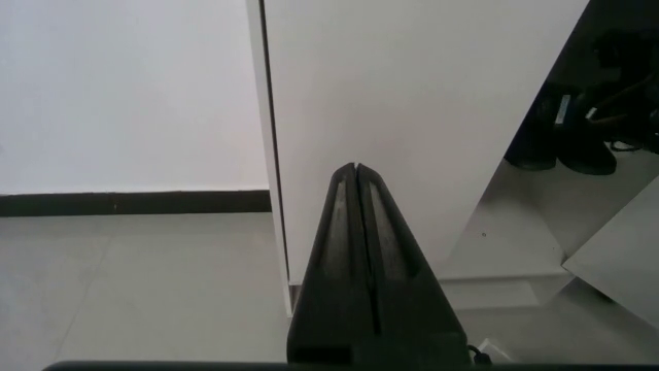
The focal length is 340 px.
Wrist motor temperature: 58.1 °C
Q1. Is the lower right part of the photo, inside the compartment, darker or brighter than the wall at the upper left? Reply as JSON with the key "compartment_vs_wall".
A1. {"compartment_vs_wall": "darker"}

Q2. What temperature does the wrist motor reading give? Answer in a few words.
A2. 58.1 °C

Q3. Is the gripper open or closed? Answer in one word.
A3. Closed

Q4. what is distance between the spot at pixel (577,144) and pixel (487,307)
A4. 340 millimetres

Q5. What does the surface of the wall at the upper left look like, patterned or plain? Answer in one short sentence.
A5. The wall is plain and white, with no pattern.

